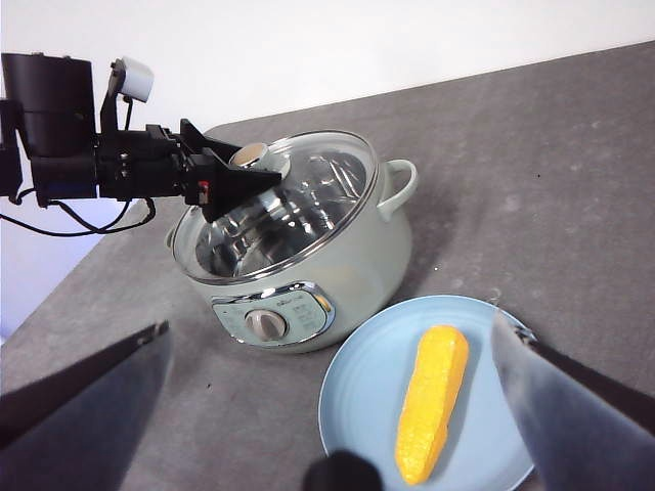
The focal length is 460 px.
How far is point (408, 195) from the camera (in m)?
0.440
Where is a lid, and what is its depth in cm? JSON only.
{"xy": [329, 169], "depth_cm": 55.9}
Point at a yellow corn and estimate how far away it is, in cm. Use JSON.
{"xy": [442, 355], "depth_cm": 39.0}
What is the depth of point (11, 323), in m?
1.387
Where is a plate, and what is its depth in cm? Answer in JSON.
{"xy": [485, 455], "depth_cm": 35.5}
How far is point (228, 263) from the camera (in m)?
0.549
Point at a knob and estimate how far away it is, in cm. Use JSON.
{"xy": [267, 324], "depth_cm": 43.5}
